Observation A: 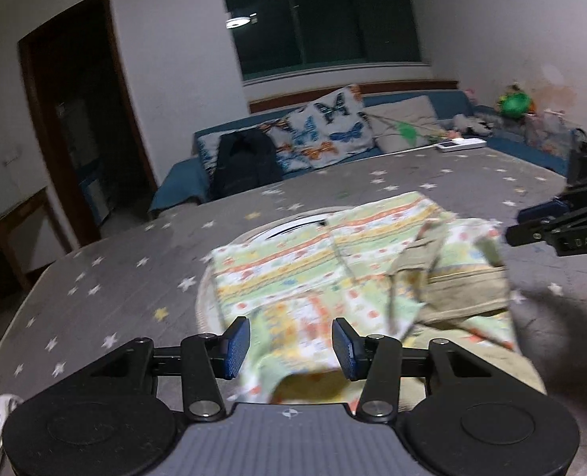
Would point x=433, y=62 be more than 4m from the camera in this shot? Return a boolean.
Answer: False
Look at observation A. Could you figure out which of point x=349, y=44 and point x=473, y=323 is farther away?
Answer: Point x=349, y=44
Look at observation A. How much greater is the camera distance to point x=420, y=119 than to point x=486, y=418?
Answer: 1.84m
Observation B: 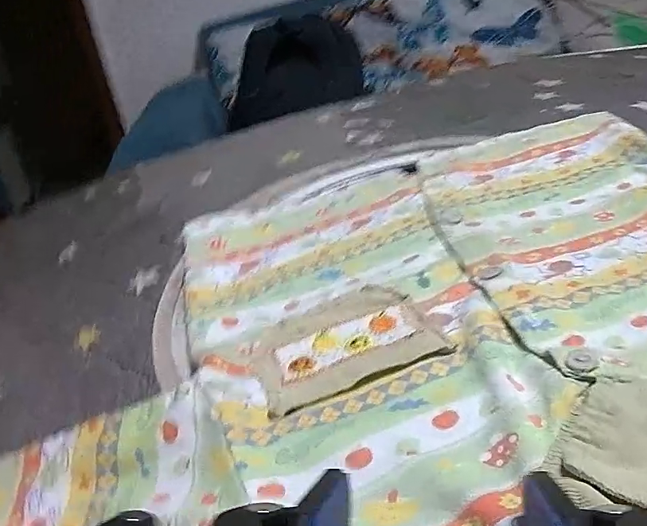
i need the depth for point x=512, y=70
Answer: 0.62m
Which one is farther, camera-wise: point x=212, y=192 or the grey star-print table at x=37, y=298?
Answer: Point x=212, y=192
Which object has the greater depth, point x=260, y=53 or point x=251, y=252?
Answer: Point x=260, y=53
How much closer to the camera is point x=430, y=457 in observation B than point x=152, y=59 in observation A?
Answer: 1.39m
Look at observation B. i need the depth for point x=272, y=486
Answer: 0.20m
